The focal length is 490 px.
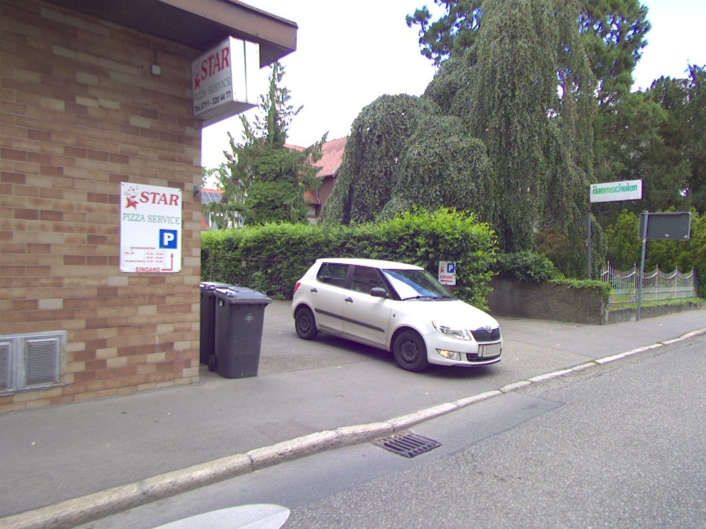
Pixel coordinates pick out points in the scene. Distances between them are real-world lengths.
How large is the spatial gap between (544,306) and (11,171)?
13.5 metres

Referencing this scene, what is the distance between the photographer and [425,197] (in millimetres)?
12436

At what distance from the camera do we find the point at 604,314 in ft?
44.6

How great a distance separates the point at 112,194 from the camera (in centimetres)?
494

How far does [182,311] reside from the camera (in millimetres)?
5464

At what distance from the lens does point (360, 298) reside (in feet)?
25.6

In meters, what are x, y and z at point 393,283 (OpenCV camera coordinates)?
(0.62, 0.28, 7.54)

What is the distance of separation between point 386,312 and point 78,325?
4152 millimetres

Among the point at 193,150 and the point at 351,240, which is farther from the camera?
the point at 351,240

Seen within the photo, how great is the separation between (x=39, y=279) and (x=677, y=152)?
31.3m

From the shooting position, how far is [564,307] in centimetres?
1418

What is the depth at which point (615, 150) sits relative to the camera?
32.3 metres

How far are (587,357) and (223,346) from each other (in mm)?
6271

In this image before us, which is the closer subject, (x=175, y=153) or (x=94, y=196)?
(x=94, y=196)

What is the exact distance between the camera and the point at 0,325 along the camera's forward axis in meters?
4.31

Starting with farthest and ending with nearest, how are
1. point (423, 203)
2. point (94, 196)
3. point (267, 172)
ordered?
point (267, 172)
point (423, 203)
point (94, 196)

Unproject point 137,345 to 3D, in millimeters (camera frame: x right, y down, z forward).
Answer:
(-2290, 832, 5133)

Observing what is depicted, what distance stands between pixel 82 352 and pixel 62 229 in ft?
3.90

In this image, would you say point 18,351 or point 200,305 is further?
point 200,305

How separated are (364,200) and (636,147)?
25250 mm

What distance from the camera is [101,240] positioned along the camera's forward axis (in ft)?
16.0

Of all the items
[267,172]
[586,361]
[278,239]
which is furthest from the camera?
[267,172]

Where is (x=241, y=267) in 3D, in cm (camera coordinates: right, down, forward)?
(-412, 12, 1785)
